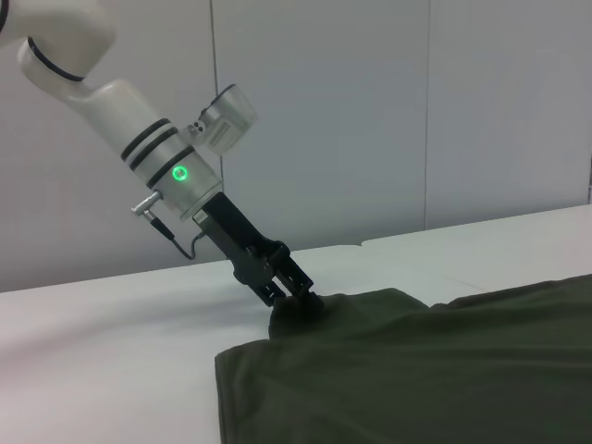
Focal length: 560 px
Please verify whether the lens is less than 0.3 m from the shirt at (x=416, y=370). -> Nope
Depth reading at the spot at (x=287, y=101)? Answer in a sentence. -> From where the picture was taken, the spot at (x=287, y=101) is about 0.905 m away.
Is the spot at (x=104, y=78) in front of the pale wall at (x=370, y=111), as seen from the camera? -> Yep
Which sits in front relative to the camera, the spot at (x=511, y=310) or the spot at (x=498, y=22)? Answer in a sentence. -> Comparing the spot at (x=511, y=310) and the spot at (x=498, y=22), the smaller distance from the camera belongs to the spot at (x=511, y=310).
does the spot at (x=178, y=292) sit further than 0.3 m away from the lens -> Yep
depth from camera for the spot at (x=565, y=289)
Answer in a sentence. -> The range from the camera to the spot at (x=565, y=289) is 0.657 m.
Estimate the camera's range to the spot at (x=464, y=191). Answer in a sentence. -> Seen from the camera, the spot at (x=464, y=191) lies at a depth of 1.079 m.
